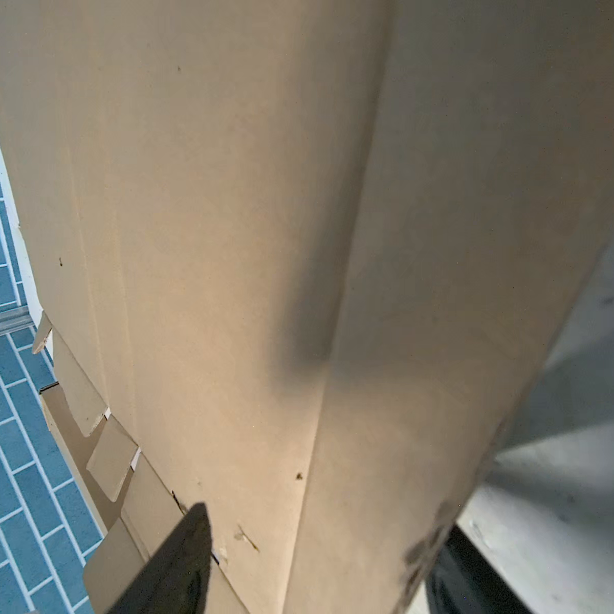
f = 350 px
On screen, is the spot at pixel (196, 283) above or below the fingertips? The spot at pixel (196, 283) appears above the fingertips in the picture.
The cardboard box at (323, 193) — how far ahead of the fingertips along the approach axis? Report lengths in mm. I'd say 27 millimeters.
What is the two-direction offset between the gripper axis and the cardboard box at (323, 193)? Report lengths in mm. Shift 5 millimeters right and 76 millimeters up.
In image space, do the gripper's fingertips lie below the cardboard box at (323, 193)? Yes.
